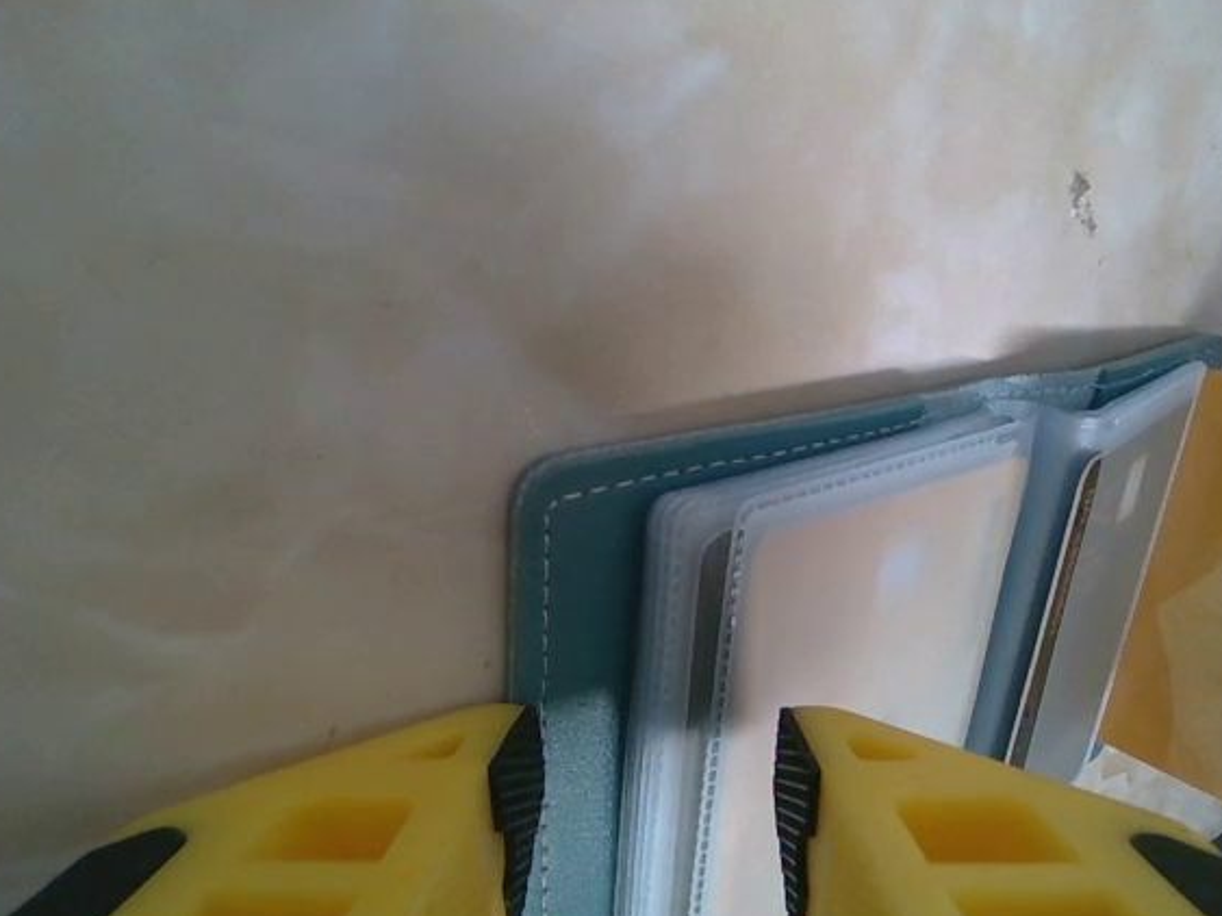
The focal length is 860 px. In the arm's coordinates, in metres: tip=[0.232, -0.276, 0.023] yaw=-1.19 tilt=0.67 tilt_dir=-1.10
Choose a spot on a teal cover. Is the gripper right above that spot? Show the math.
Teal cover: pixel (580, 511)
Spot straight below the gripper: (657, 744)
Error right in the picture ≈ -0.005 m
Error up in the picture ≈ 0.028 m
Picture right, in the arm's axes = (cos(yaw), sin(yaw)) = (cos(-1.19), sin(-1.19)) = (0.372, -0.928)
Picture up, in the arm's axes = (-sin(yaw), cos(yaw)) = (0.928, 0.372)
Move = error right * picture right + error up * picture up = -0.005 * (0.372, -0.928) + 0.028 * (0.928, 0.372) = (0.024, 0.015) m
Target = tip + move = (0.232, -0.276) + (0.024, 0.015) = (0.256, -0.261) m
Length of the move = sqrt(0.024^2 + 0.015^2) = 0.028 m
Lined up (within 0.02 m)? 0.028 >= 0.02, so no
